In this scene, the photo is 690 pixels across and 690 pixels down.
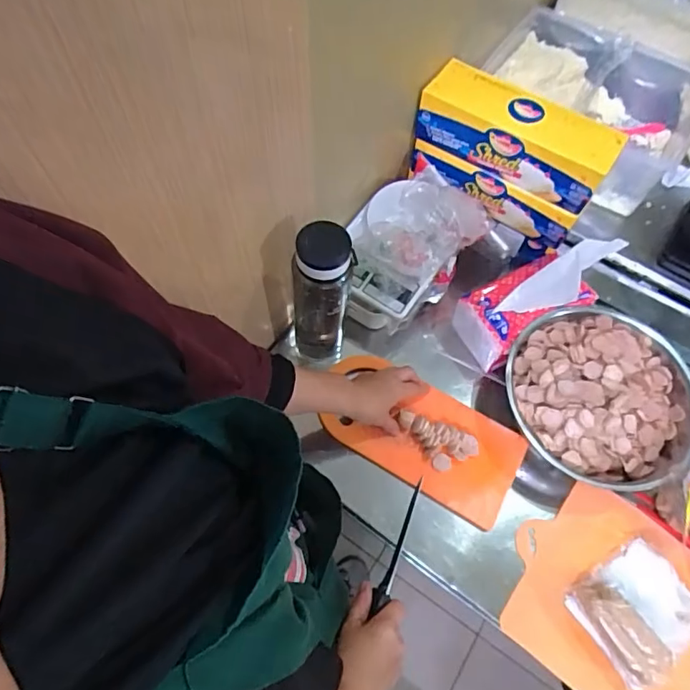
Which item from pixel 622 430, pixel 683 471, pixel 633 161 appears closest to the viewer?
pixel 683 471

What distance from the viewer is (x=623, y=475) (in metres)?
0.673

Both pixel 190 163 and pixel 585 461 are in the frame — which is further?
pixel 585 461

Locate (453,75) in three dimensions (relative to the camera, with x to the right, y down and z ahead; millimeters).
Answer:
(154, -383, 706)

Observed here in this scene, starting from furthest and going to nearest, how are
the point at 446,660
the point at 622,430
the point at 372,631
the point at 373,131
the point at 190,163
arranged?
the point at 446,660 > the point at 373,131 > the point at 622,430 > the point at 372,631 > the point at 190,163

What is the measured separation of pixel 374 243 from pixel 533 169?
242 millimetres

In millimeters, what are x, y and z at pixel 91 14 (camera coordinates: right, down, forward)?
(-148, -192, 289)

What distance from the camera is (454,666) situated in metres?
1.205

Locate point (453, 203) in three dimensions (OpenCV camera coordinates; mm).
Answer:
(153, -200, 701)

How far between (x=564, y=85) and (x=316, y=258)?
728mm

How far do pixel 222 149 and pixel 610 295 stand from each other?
0.746 meters

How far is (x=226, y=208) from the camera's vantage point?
0.509 meters

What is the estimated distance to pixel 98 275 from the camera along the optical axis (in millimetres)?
288

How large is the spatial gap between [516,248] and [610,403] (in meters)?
0.293

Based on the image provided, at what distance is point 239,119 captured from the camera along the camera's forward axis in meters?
0.439

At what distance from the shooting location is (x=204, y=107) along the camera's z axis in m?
0.395

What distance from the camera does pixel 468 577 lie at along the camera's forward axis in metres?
0.650

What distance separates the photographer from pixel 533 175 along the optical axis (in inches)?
27.47

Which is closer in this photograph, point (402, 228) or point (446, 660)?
point (402, 228)

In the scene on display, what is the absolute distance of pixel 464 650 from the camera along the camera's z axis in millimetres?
1216

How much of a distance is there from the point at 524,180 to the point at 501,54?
329mm

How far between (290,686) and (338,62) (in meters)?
0.642

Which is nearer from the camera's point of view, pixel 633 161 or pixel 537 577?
pixel 537 577
